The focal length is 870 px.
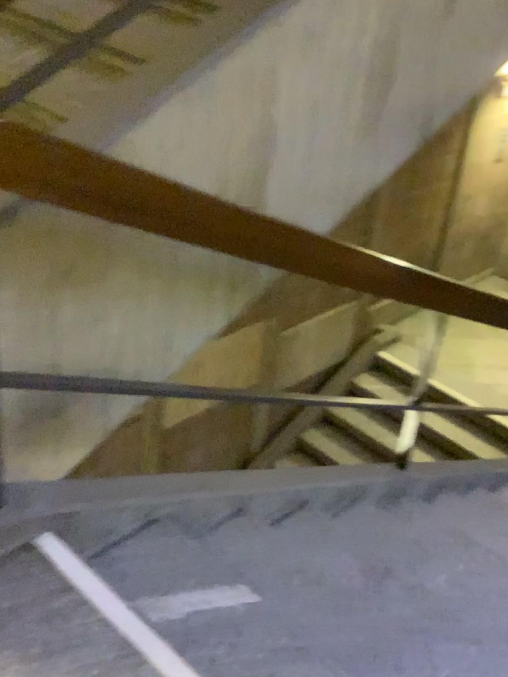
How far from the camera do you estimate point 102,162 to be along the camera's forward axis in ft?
5.45

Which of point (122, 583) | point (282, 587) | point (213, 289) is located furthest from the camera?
point (213, 289)

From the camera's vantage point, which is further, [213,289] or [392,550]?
[392,550]

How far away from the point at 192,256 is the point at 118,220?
0.53 metres

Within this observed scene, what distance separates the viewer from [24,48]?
301 cm

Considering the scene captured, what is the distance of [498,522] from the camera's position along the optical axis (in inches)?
140

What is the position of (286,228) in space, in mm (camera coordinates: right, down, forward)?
(82, -278, 2204)

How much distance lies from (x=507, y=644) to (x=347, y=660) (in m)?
0.69

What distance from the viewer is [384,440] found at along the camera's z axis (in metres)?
3.40

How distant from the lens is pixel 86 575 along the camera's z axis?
6.00 ft

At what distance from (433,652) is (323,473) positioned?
882mm

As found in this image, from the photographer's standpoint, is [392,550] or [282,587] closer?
[282,587]

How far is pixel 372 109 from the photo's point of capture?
2527 millimetres

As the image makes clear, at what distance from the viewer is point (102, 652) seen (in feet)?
5.50

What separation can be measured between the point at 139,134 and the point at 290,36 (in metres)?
0.50

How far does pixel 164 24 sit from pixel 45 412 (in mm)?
1530

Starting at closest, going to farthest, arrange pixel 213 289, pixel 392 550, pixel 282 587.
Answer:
pixel 282 587 < pixel 213 289 < pixel 392 550

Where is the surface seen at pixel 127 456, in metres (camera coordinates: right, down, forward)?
(-0.35, 0.33, 2.40)

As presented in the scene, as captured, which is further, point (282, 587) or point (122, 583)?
point (282, 587)

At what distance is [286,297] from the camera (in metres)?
2.69

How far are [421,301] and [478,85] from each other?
76 centimetres

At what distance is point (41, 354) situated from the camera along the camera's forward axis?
2.00 metres

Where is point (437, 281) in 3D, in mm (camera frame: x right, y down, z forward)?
(613, -191, 2929)
